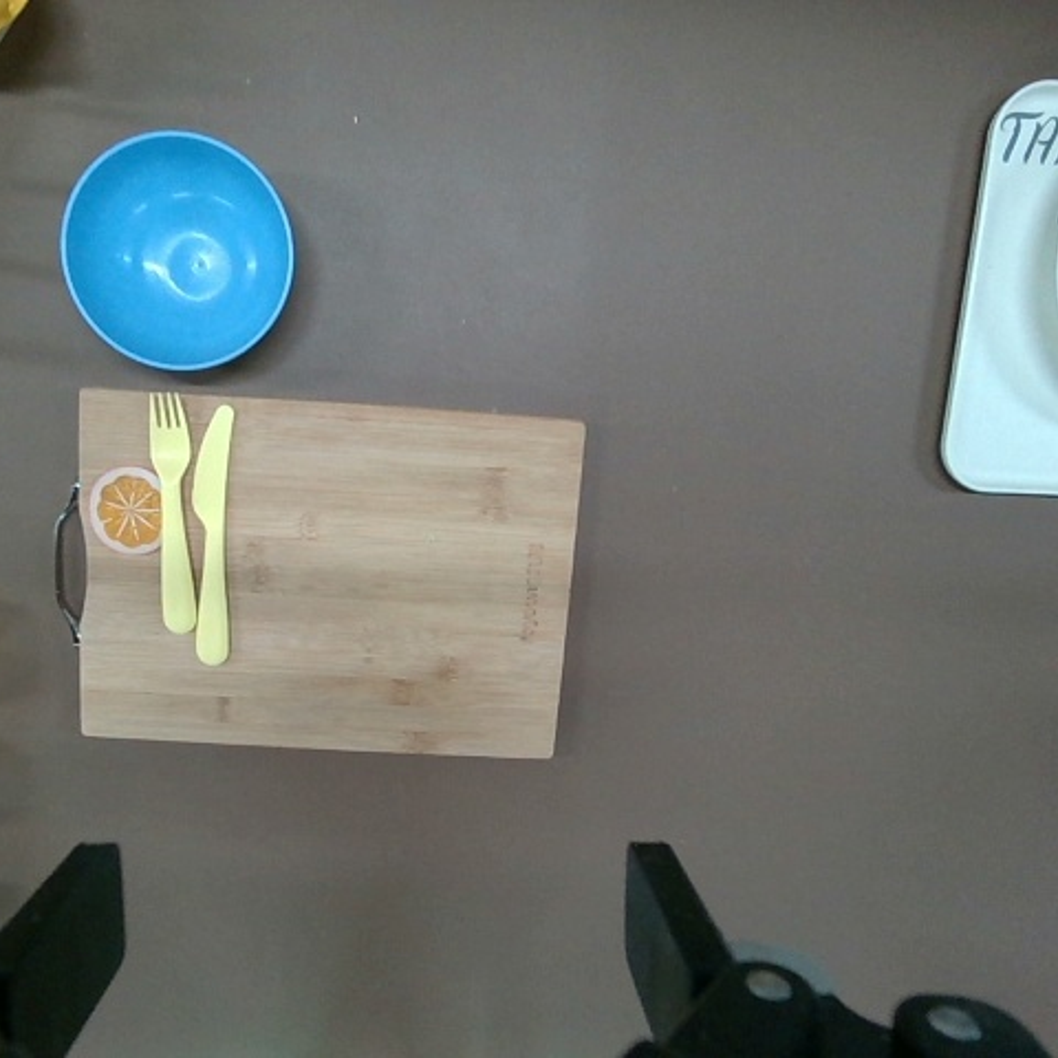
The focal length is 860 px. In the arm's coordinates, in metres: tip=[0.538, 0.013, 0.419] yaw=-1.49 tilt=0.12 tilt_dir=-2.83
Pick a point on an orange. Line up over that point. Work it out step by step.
Orange: at (126, 516)
Spot straight below the gripper: (396, 504)
Offset right in the picture ≈ -0.177 m
Offset up in the picture ≈ -0.003 m
Picture right, in the arm's axes = (cos(yaw), sin(yaw)) = (cos(-1.49), sin(-1.49)) = (0.081, -0.997)
Picture up, in the arm's axes = (-sin(yaw), cos(yaw)) = (0.997, 0.081)
Move = offset right × picture right + offset up × picture up = -0.177 × (0.081, -0.997) + (-0.003) × (0.997, 0.081) = (-0.017, 0.176) m
Goal = tip + move = (0.538, 0.013) + (-0.017, 0.176) = (0.521, 0.189) m
Length of the move = √((-0.017)² + 0.176²) = 0.177 m
Already lined up (within 0.02 m)? 0.177 ≥ 0.02, so no
